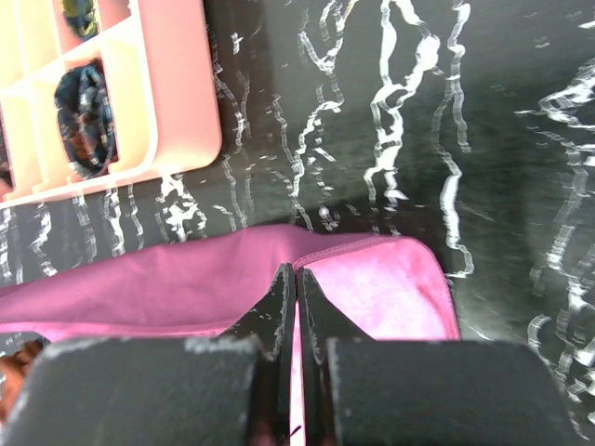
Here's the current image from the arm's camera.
1. how much deeper in the frame is point (27, 240) than point (209, 270)
Reply in plain English.
19.4 cm more distance.
2. Point (146, 426) or point (522, 332), farther from camera? Reply in plain English.
Point (522, 332) lies farther out.
3. Is point (23, 350) or is point (400, 125) the farther one from the camera? Reply in plain English.
Point (23, 350) is more distant.
